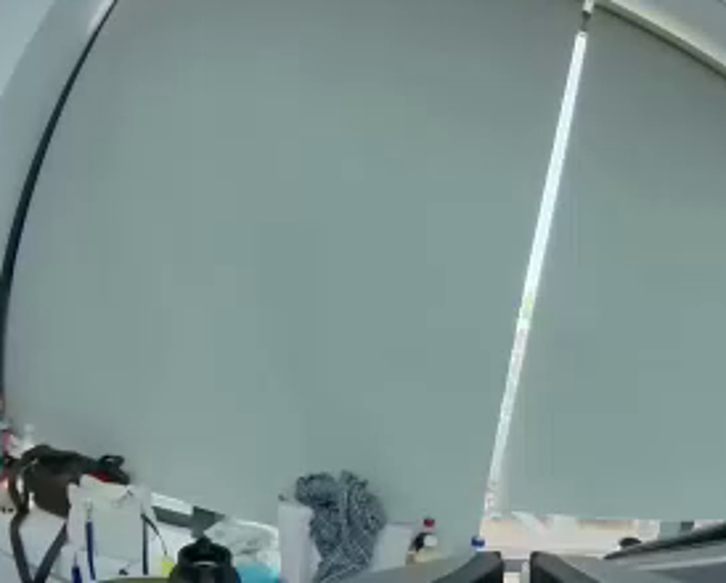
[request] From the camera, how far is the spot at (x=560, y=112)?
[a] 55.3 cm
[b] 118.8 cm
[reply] [b] 118.8 cm
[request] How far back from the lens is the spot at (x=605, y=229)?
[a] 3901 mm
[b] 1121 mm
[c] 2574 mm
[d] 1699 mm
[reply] [b] 1121 mm
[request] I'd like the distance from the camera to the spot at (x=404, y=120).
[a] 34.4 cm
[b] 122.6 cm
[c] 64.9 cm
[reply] [b] 122.6 cm
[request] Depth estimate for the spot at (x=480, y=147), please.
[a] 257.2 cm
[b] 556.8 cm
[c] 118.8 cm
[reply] [c] 118.8 cm
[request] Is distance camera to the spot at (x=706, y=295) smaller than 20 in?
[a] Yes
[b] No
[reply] [b] No
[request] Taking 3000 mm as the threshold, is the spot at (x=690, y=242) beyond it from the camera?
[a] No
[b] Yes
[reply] [a] No
